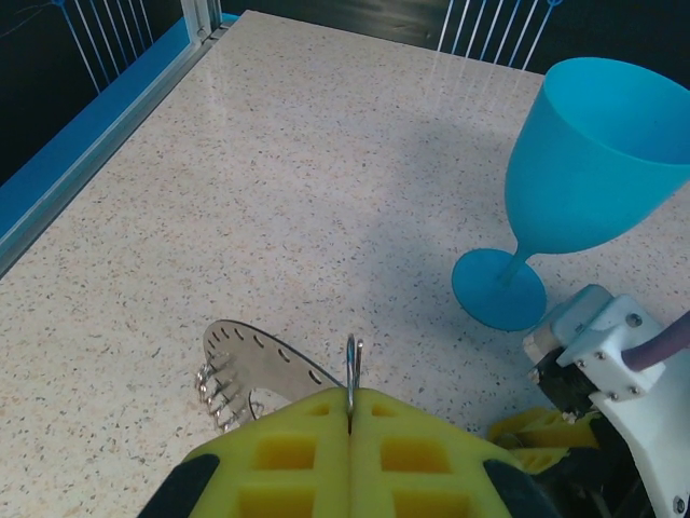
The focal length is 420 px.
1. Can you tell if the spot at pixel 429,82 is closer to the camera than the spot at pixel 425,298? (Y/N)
N
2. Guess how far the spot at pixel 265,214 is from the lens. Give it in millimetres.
356
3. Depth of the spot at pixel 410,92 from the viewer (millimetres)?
481
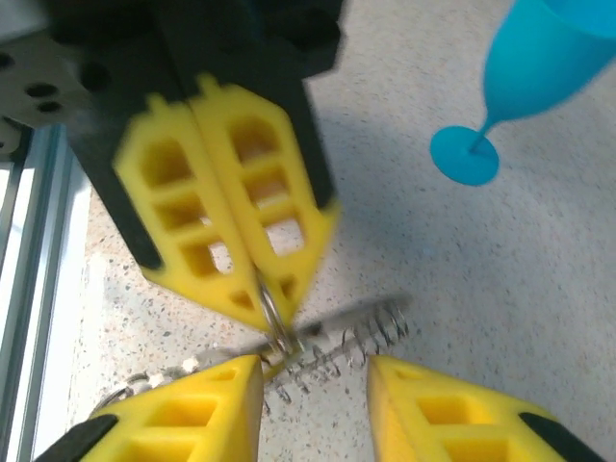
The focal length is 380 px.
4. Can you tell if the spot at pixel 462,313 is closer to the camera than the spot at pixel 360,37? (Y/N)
Y
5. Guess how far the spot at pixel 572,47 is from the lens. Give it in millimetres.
230
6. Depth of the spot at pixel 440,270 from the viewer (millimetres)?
325
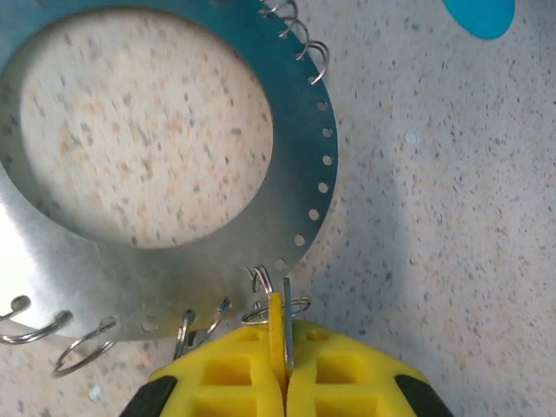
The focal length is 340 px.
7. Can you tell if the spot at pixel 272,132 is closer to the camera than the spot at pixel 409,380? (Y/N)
N
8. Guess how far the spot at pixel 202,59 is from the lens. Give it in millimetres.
135
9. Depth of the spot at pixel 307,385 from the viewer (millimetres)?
60
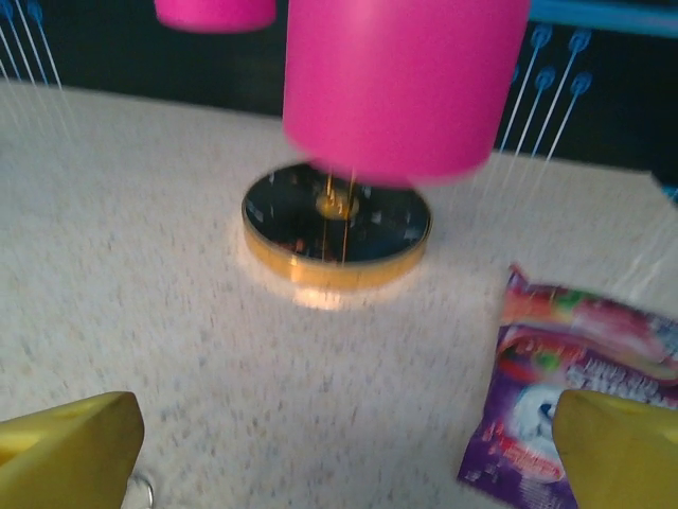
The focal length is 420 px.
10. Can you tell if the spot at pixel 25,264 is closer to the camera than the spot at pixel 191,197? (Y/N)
Y
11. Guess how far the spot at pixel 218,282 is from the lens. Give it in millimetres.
293
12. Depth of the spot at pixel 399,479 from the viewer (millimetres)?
203
